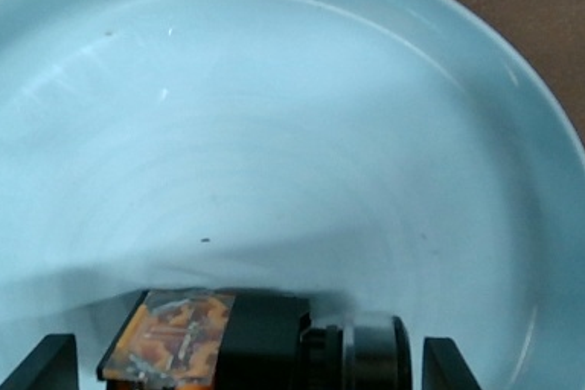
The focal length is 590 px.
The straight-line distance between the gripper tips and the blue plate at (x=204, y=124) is 2.8 in.
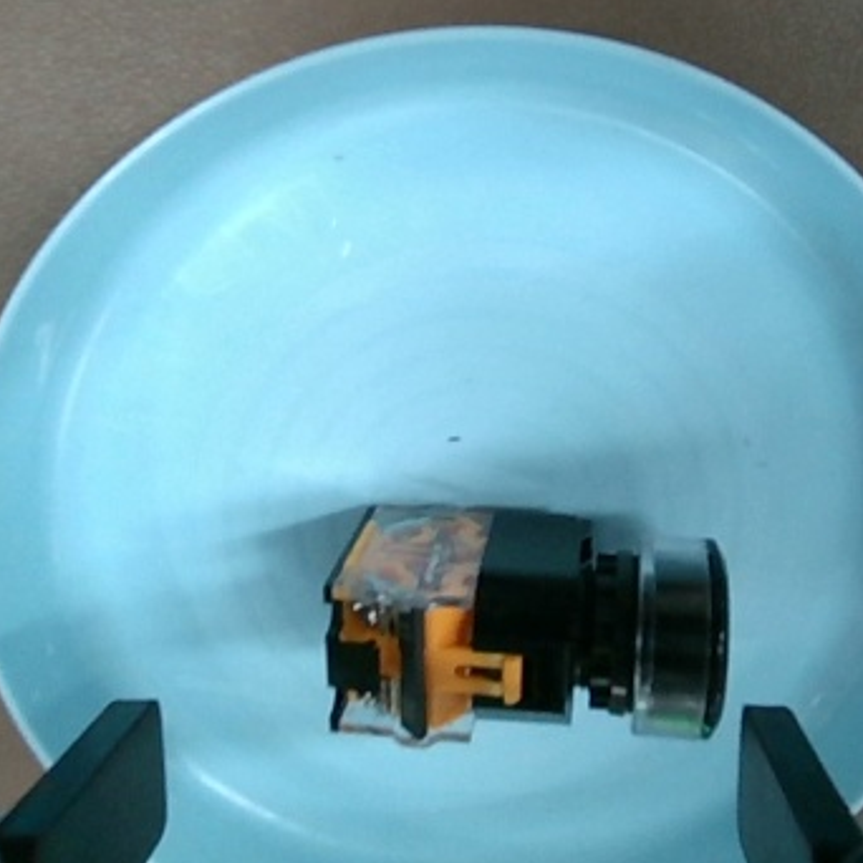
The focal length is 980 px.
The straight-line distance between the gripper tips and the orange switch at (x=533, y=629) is 1.1 in.
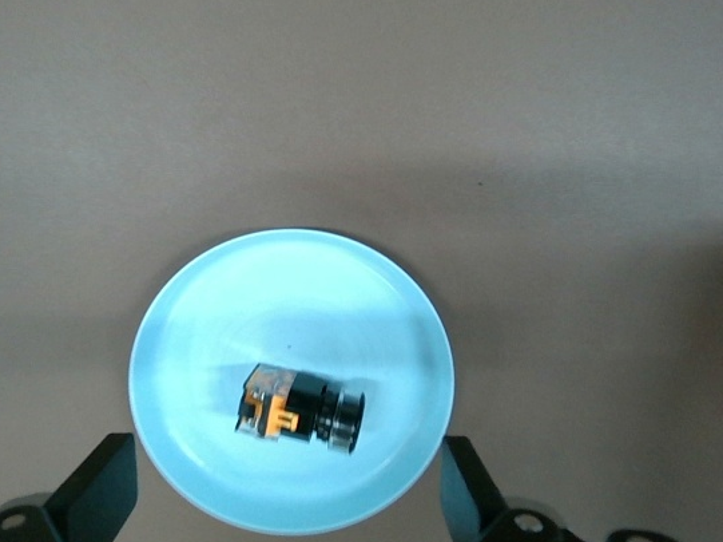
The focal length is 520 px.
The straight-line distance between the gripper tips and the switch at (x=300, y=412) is 4.5 in.
